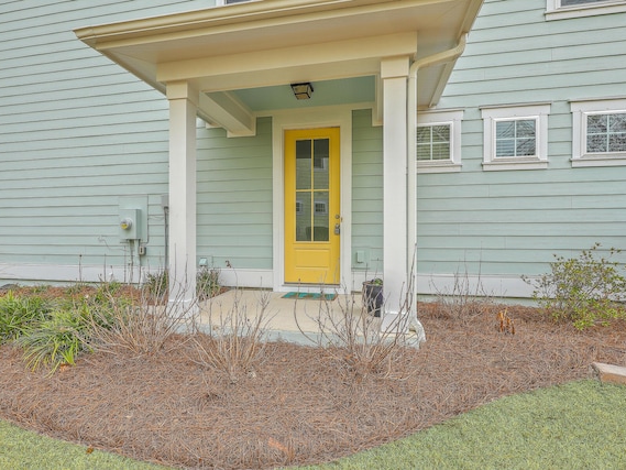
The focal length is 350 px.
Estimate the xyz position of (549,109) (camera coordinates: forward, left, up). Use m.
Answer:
(4.12, -2.72, 1.45)

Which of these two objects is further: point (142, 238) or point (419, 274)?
point (142, 238)

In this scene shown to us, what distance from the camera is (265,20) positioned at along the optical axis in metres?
2.73

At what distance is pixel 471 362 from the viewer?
2.59m

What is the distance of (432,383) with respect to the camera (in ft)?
7.55

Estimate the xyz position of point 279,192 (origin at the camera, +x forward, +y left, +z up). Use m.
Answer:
(4.78, 0.45, 0.59)

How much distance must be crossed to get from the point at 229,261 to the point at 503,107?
4035 millimetres

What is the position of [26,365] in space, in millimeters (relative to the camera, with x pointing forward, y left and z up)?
(2535, 2106, -963)

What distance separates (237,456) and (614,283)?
144 inches

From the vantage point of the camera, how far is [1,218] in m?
5.93

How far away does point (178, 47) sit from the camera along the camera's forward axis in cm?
303

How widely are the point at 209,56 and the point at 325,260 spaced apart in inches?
107

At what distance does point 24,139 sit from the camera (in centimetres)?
572

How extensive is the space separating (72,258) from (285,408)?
5.27 metres

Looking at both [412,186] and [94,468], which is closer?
[94,468]

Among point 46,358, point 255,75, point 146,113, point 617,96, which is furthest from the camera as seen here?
point 146,113

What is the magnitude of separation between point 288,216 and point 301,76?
6.64 feet

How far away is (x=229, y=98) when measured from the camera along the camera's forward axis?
4.16 m

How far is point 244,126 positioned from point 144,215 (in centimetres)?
211

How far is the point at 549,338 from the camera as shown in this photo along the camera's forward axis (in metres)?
2.98

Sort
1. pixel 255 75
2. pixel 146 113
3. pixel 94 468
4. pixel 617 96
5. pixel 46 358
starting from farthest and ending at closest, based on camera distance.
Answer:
pixel 146 113
pixel 617 96
pixel 255 75
pixel 46 358
pixel 94 468

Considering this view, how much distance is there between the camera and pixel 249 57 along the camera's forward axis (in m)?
3.09

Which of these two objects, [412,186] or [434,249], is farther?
[434,249]
